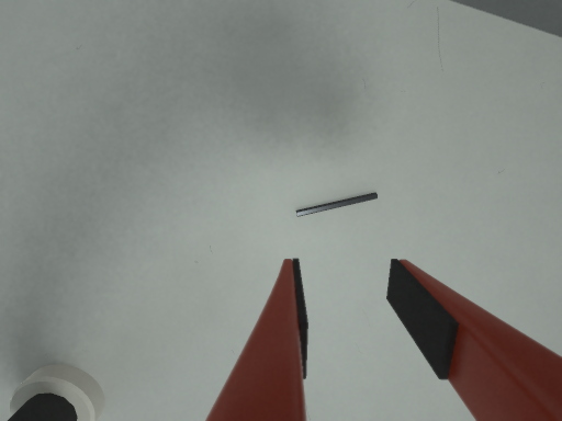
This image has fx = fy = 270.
Prompt: what is distance between pixel column 471, row 249 and pixel column 380, row 80
(a) 7 inches
(b) 3 inches
Response: a

Prompt: what is distance between pixel column 344, row 420 and pixel column 385, row 116
(a) 56 inches
(b) 27 inches
(c) 13 inches
(d) 115 inches
Response: c

Prompt: what is distance between pixel column 251, row 215 and pixel column 111, row 416
(a) 11 inches
(b) 20 inches
(c) 36 inches
Response: a

Prompt: depth from camera for pixel column 344, row 420
(a) 7 inches
(b) 12 inches
Response: b

Prompt: At what distance from the camera does pixel column 373, row 268 appear?
(a) 4 inches
(b) 7 inches
(c) 18 inches
(d) 11 inches
Response: d

Prompt: Say the depth of pixel column 385, row 116.
(a) 6 inches
(b) 10 inches
Response: b

Prompt: Which object lies further away from the lens, pixel column 111, row 416 or pixel column 251, row 215?
(a) pixel column 251, row 215
(b) pixel column 111, row 416
Response: b

Prompt: How far away does pixel column 471, row 249 sit from the point where this was shot?
(a) 11 inches
(b) 5 inches
(c) 22 inches
(d) 45 inches
Response: a

